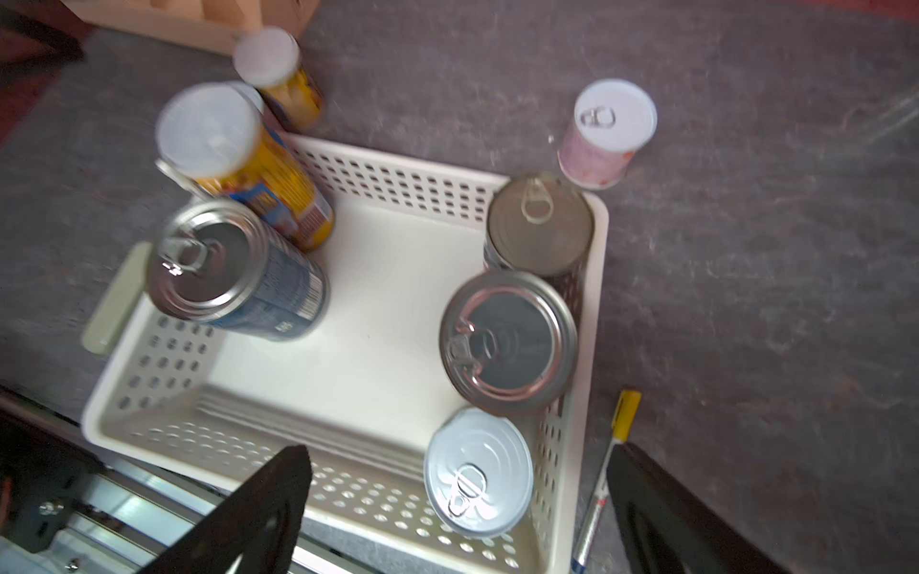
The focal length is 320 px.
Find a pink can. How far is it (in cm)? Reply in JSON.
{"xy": [614, 122], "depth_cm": 30.3}
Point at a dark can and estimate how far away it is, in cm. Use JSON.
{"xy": [541, 216], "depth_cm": 22.6}
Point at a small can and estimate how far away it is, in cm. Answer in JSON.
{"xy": [228, 278], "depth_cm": 22.5}
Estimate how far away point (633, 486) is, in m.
0.080
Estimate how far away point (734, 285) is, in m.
0.315
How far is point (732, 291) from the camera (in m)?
0.314
